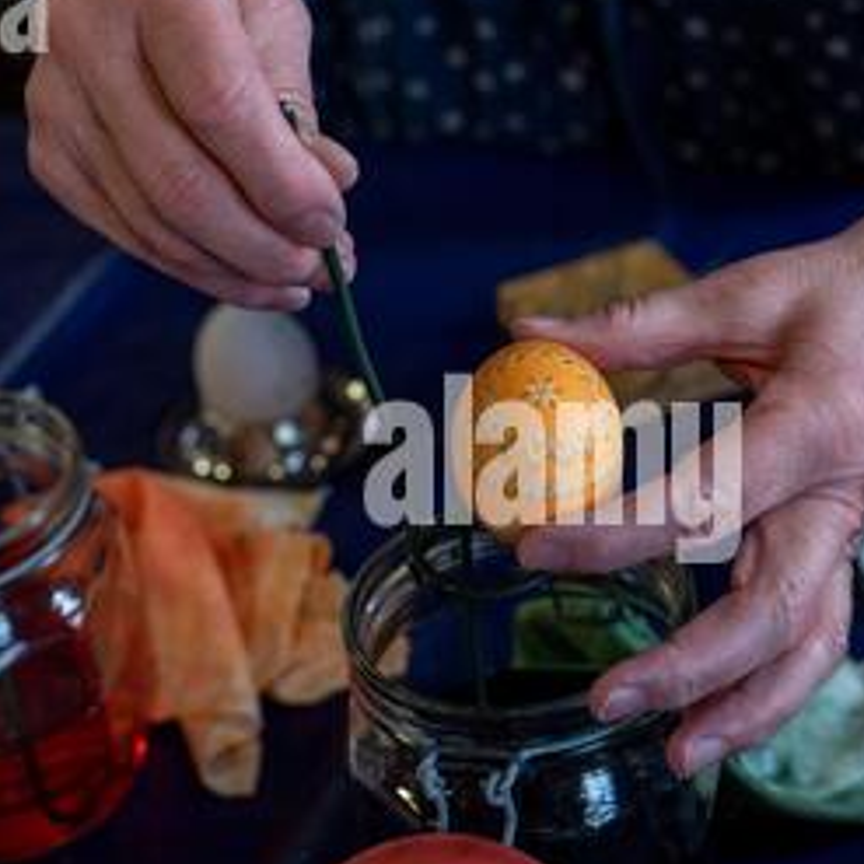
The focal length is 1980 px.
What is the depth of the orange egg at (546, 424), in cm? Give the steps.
Edge pixels: (541, 338), (541, 525)
Actual size ~ 6.0 cm
Size in the image = 525 - 338 = 187 px
Distance from the camera = focal length * actual size / size in the image = 1980 * 6.0 / 187 = 63.5 cm
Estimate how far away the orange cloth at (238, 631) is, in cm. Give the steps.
Edge pixels: (184, 482), (238, 797)
Actual size ~ 14.0 cm
Size in the image = sqrt((238 - 184)**2 + (797 - 482)**2) = 320 px
Distance from the camera = focal length * actual size / size in the image = 1980 * 14.0 / 320 = 86.6 cm
